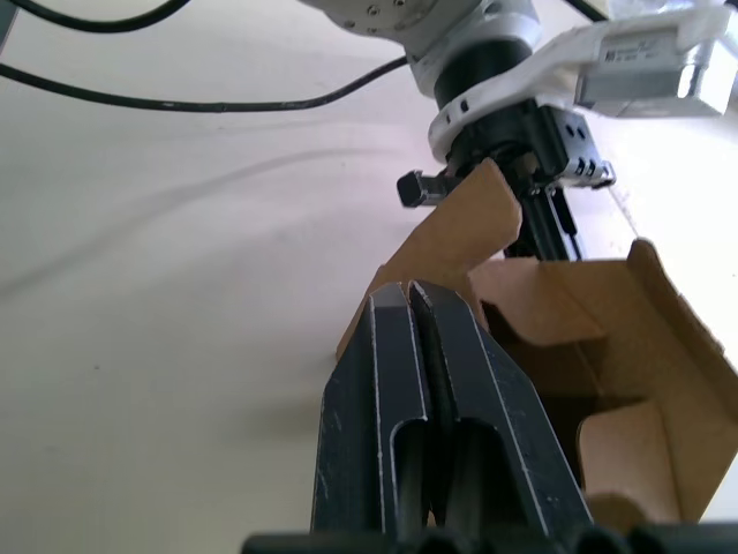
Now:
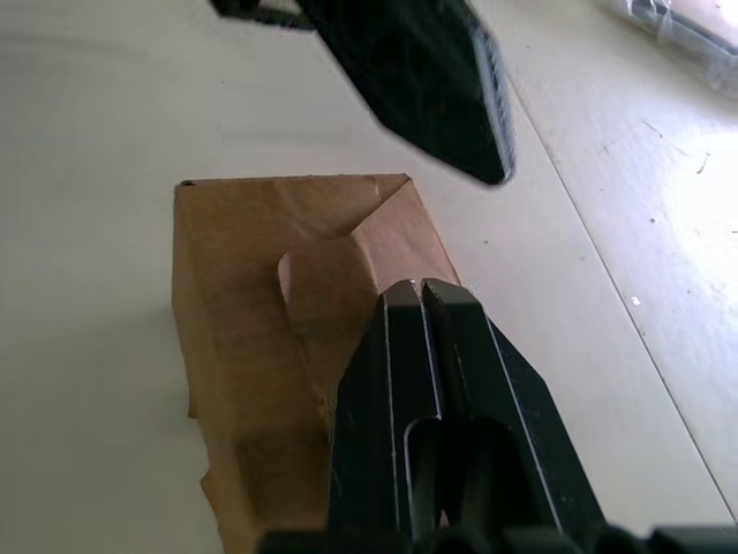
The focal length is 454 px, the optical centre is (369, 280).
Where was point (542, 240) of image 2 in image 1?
hidden
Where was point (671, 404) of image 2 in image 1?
out of view
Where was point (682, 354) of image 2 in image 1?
out of view
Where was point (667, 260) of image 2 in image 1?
out of view
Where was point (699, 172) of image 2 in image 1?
out of view
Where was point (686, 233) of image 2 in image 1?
out of view
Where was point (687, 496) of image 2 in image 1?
out of view
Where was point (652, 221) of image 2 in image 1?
out of view
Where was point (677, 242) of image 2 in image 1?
out of view
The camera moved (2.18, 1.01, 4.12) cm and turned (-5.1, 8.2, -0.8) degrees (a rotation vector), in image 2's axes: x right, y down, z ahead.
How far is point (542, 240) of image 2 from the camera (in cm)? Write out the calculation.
In image 1: hidden, so can't triangulate
Depth by eye ≈ 23.2 cm
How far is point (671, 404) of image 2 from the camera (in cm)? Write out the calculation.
In image 1: out of view, so can't triangulate
Depth by eye ≈ 21.0 cm
